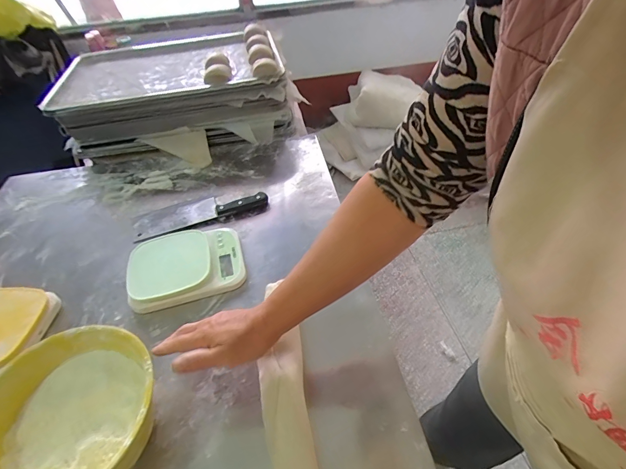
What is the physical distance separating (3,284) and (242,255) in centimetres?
45.4

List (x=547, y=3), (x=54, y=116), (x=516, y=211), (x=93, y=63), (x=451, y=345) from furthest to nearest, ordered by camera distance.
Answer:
(x=451, y=345) > (x=93, y=63) > (x=54, y=116) > (x=516, y=211) > (x=547, y=3)

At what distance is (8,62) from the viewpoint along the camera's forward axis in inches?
66.41

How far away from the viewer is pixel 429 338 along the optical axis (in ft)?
4.371

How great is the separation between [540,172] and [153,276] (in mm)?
573

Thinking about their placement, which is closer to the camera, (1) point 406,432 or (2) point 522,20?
(2) point 522,20

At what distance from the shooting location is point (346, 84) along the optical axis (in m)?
2.168

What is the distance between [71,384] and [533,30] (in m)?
0.585

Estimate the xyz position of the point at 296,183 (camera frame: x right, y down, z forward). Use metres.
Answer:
(-0.037, -0.120, 0.817)

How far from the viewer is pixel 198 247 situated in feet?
2.129

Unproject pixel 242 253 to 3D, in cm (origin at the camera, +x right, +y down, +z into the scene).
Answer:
(-13.0, 3.6, 65.0)

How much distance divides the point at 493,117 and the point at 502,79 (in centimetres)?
2.6

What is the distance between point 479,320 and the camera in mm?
1378

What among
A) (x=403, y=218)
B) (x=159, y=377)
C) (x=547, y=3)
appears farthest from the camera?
(x=159, y=377)

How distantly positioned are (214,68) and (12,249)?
592 millimetres

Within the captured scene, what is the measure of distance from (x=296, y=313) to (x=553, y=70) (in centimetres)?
32.3

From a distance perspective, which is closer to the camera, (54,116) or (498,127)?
(498,127)

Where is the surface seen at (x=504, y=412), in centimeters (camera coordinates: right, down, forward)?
(31.5, 29.3, 57.8)

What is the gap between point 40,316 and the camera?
22.39 inches

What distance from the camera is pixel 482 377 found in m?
0.625

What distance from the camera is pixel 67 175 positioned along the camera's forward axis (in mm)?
893

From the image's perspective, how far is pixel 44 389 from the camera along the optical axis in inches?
17.66
